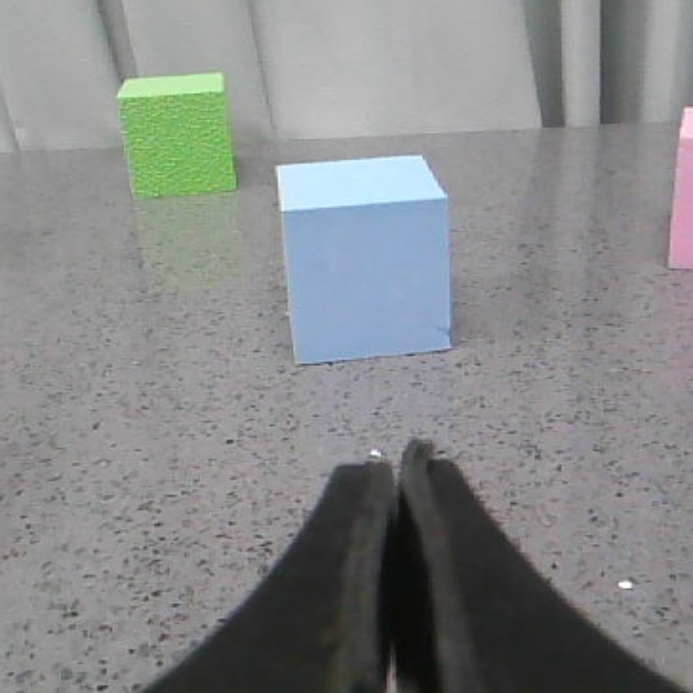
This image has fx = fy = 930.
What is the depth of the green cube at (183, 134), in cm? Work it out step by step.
Physical span ≈ 6.2 cm
Edges: (123, 141), (231, 130)
Apparent span = √((231 - 123)² + (141 - 130)²) = 109 px
Depth = focal length · physical span / apparent span = 930 · 6.2 / 109 = 52.9 cm
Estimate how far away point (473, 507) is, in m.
0.103
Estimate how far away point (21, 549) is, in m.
0.255
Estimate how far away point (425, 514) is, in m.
0.101
